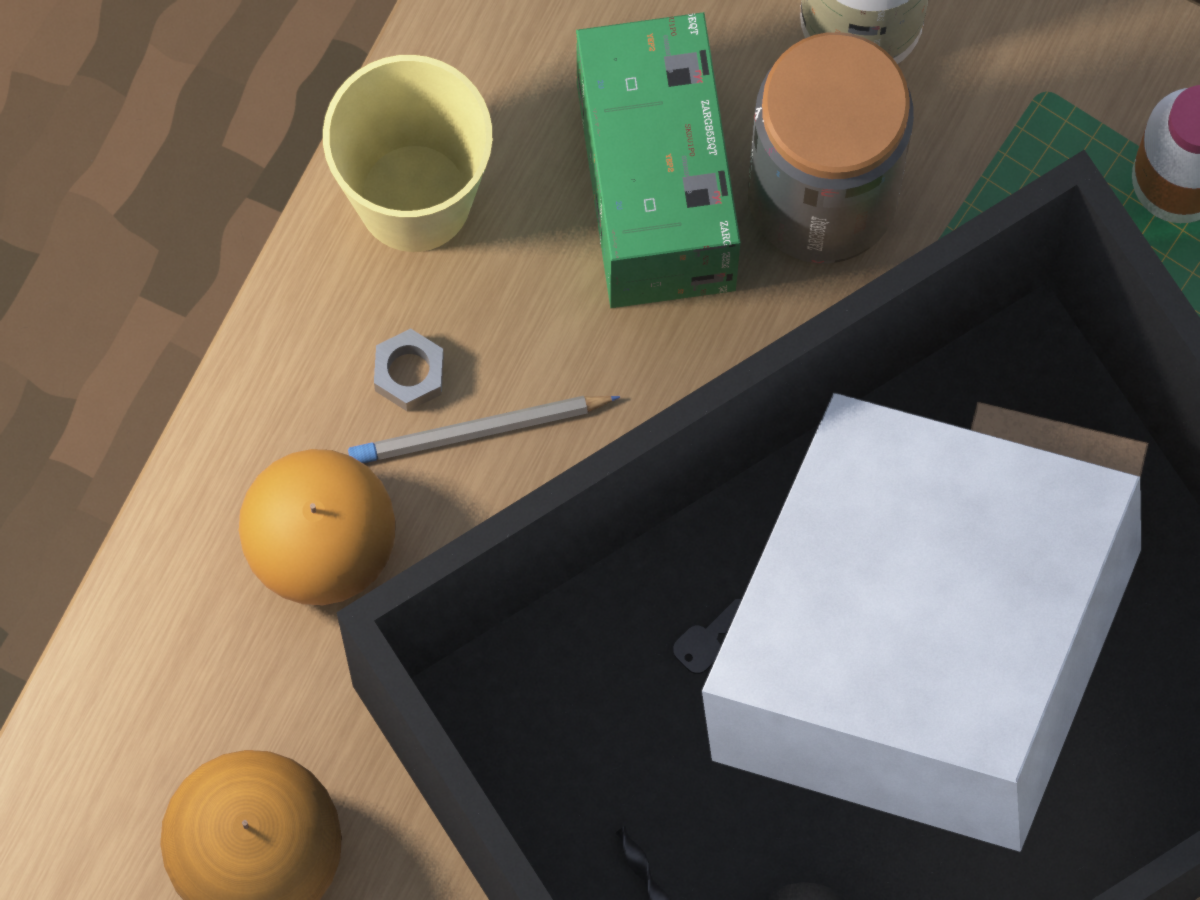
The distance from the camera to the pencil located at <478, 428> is 8.6 feet.
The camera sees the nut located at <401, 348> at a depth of 8.6 feet.
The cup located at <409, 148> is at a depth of 8.7 feet.
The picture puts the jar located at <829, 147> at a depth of 8.2 feet.
